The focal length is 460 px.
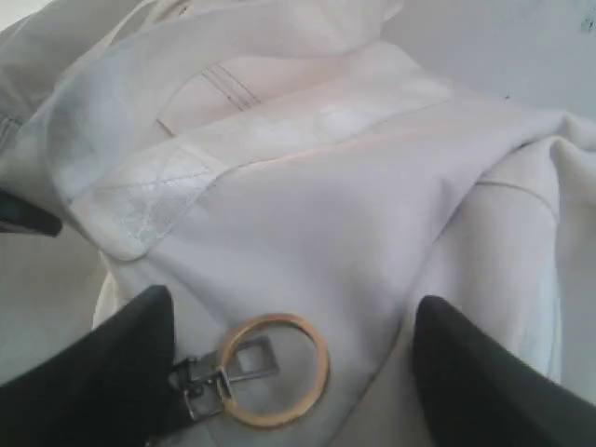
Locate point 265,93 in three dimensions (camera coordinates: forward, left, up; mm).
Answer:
(197, 13, 47)

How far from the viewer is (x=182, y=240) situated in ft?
0.459

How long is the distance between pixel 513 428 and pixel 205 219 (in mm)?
99

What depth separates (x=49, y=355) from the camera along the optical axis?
32.3 centimetres

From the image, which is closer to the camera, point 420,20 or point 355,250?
point 355,250

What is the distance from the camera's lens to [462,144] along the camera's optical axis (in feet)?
0.487

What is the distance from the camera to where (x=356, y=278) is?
0.424 feet

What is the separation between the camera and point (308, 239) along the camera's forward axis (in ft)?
0.453

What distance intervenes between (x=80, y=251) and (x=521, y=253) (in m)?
0.307

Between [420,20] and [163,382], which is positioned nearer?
[163,382]

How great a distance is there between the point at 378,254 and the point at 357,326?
0.068 feet

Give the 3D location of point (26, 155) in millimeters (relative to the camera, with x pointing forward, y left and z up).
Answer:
(102, 59, 10)

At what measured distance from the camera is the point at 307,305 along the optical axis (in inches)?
5.07

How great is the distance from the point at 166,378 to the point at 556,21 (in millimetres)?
233

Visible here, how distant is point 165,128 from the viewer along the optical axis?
179mm

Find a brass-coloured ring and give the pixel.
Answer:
(320, 365)

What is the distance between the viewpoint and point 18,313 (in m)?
0.335

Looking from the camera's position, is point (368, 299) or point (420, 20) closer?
point (368, 299)
